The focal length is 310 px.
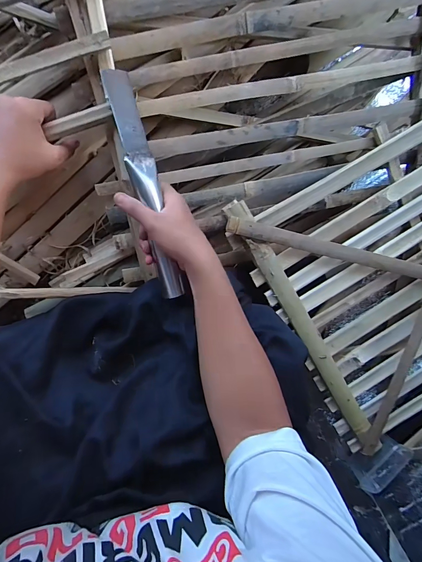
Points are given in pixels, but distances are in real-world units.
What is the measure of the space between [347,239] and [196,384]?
323mm

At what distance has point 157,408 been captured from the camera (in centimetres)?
39.1

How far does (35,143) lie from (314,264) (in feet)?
1.321

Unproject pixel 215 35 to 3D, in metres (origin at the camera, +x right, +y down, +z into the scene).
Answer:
(0.005, -0.301, 0.380)

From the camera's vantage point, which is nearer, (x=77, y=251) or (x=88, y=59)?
(x=88, y=59)

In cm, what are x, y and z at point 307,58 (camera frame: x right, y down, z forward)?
(15.4, -35.8, 49.9)

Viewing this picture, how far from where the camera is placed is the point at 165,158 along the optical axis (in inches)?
16.70

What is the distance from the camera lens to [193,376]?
391 mm

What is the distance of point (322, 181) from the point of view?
0.459m

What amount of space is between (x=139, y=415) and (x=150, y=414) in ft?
0.054

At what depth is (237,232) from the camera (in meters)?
0.439

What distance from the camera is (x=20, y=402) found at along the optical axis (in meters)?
0.378

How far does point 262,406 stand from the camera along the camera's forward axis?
1.109 ft

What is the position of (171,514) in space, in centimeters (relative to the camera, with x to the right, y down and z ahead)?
(-4.0, 23.5, 31.2)

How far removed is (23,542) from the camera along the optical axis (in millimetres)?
286

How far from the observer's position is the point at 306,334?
501 millimetres

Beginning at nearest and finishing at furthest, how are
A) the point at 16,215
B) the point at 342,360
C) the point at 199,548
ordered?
the point at 199,548
the point at 16,215
the point at 342,360

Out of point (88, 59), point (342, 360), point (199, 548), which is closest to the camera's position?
point (199, 548)

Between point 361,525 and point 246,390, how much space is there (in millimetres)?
565

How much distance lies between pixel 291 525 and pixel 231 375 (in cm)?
14.2

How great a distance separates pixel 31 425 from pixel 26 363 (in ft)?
0.247

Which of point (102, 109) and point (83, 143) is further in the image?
point (83, 143)

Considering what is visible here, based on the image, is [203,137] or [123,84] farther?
[203,137]
